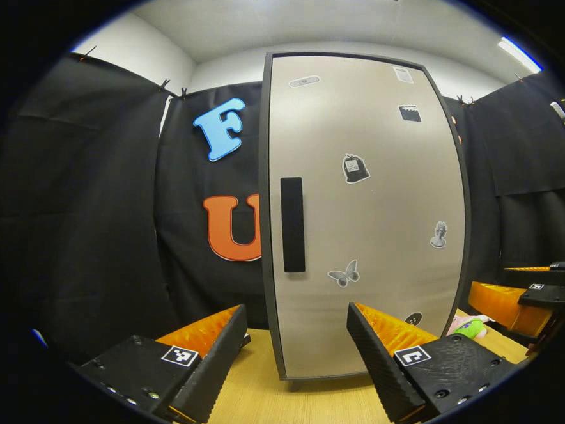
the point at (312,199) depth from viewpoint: 294 mm
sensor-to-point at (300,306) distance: 291 mm
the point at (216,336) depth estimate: 96 mm
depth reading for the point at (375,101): 288 mm
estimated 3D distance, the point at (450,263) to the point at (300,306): 286 mm
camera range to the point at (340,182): 290 mm
